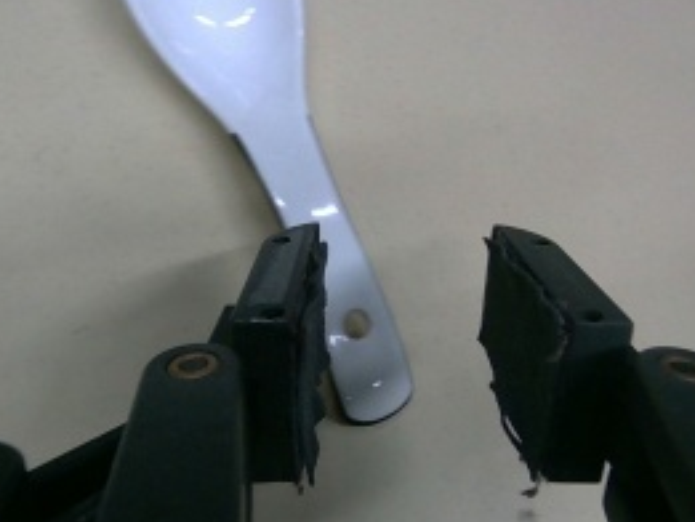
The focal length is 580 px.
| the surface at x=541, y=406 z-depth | 3.1 inches. |
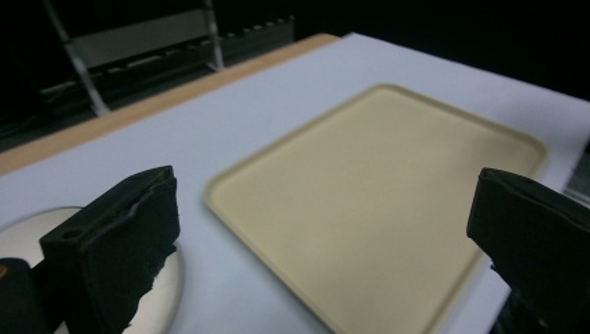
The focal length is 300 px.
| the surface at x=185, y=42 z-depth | 85.3 inches. |
